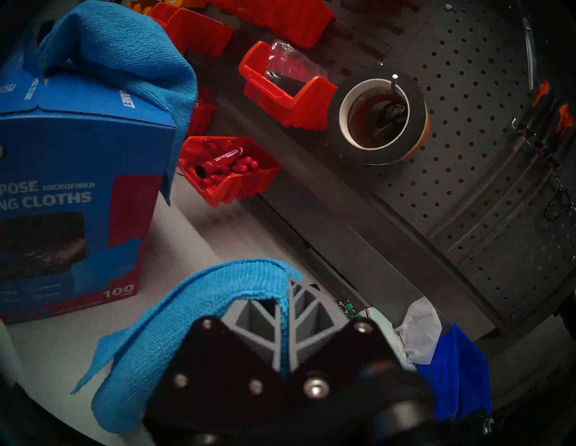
Estimate depth: pixel (147,194). Tell me briefly.
Measured from the camera, pixel (147,194) is 0.173 m away.
I need to know which of pixel (259,230) and pixel (437,117) is farther from the camera. Tell me briefly.
Of pixel (259,230) and pixel (437,117), the more remote from the camera is pixel (259,230).
i need the depth for pixel (381,245)
Tell me briefly.
Pixel (381,245) sits 0.398 m from the camera.
Depth check: which is nearer the camera, pixel (83,255) or pixel (465,341)? Tell me briefly.
Of pixel (83,255) and pixel (465,341), nearest the camera position is pixel (83,255).
Between pixel (437,117) and pixel (470,222), how far is it? Tell me briefly.
The distance from pixel (470,222) to pixel (437,117) is 0.170 m.
So how far away from us is pixel (470,222) in this picture? Tell me briefly.
Measured from the camera, pixel (470,222) is 0.303 m away.
